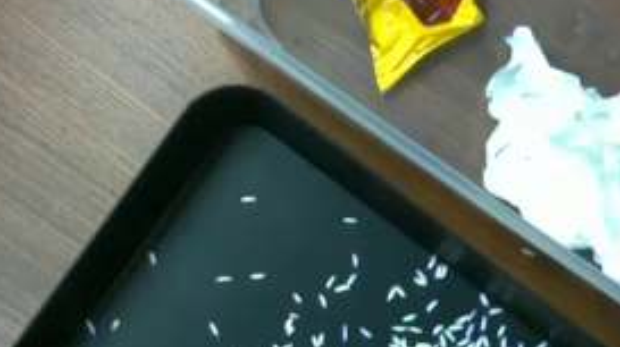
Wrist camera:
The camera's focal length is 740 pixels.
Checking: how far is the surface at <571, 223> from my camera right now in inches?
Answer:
11.4 in.
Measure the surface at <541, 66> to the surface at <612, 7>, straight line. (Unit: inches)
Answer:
1.9 in.
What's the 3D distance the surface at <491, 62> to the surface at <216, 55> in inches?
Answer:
4.8 in.
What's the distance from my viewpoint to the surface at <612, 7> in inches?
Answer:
13.2 in.
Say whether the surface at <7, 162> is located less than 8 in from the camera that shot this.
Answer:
Nope.
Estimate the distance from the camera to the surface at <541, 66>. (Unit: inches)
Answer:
12.5 in.
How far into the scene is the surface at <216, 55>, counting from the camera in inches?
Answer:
13.4 in.
